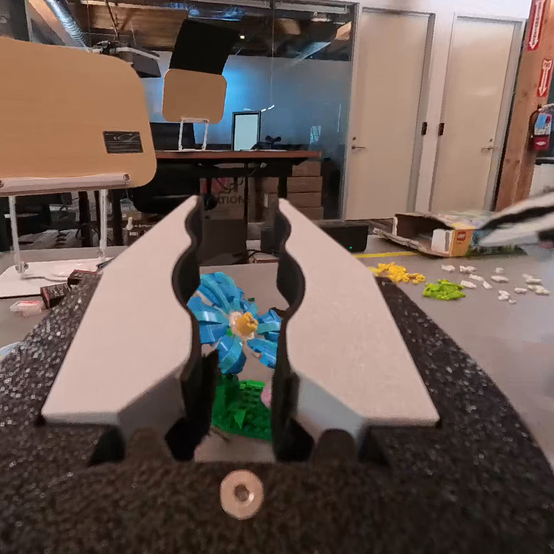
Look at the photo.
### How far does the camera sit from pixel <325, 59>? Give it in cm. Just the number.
395

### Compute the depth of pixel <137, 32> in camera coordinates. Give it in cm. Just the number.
358

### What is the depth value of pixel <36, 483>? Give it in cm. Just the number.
5

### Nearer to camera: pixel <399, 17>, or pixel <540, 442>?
pixel <540, 442>

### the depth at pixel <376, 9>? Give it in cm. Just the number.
390

